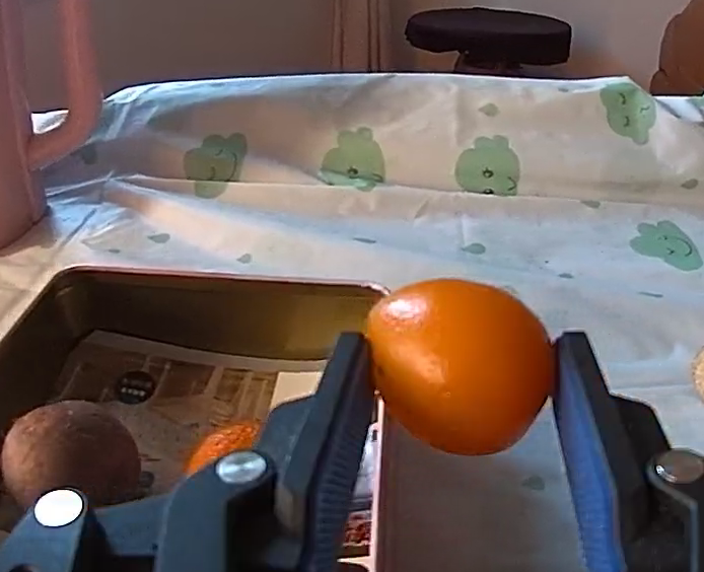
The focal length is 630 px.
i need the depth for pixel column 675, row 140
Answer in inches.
15.7
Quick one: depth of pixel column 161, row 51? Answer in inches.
58.8
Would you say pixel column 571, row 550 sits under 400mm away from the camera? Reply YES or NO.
YES
